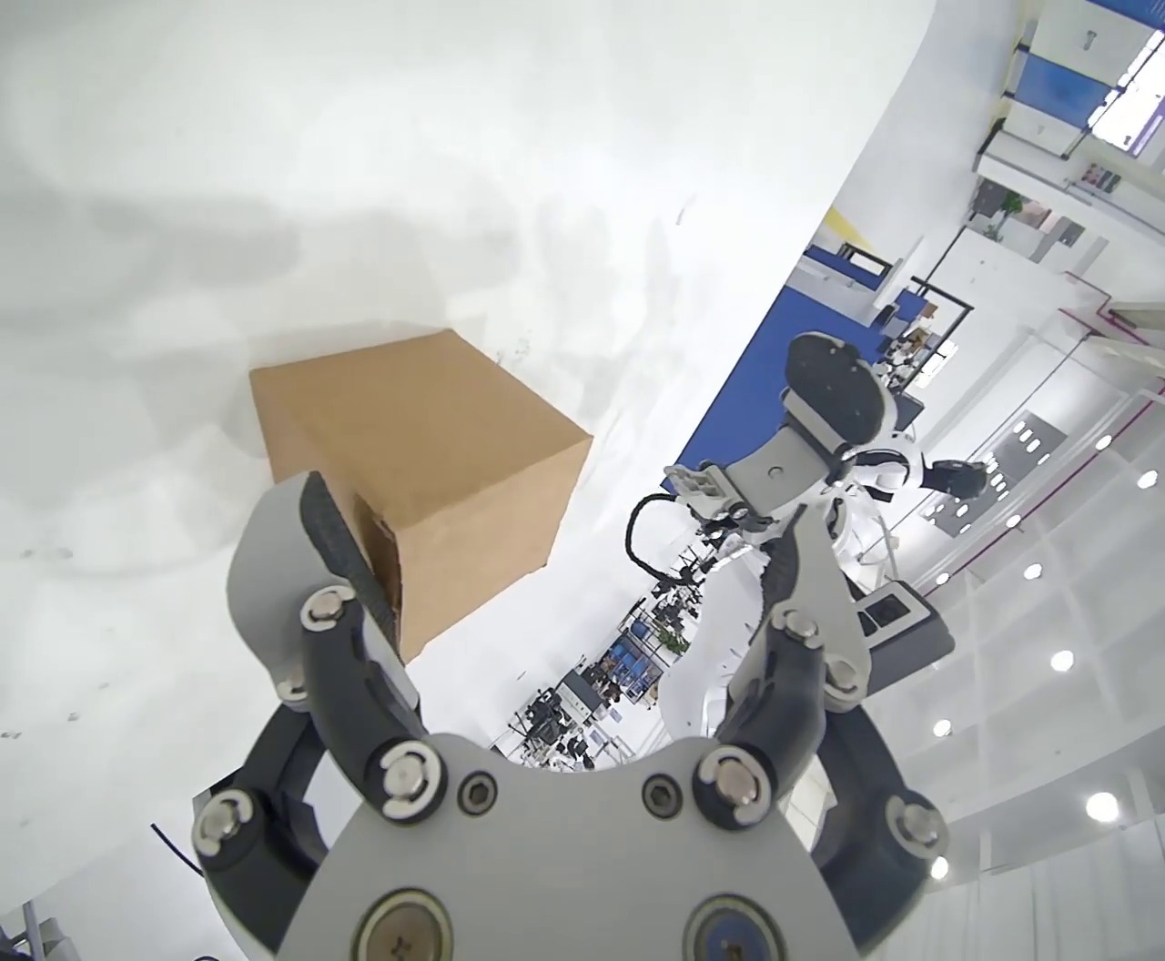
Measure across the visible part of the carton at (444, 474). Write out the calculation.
True size ≈ 10.3 cm
Endpoints: (355, 350), (520, 579)
Apparent size = √((520 - 355)² + (579 - 350)²) = 282 px
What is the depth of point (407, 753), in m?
0.061
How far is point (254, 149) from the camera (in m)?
0.100
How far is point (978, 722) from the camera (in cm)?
486.8
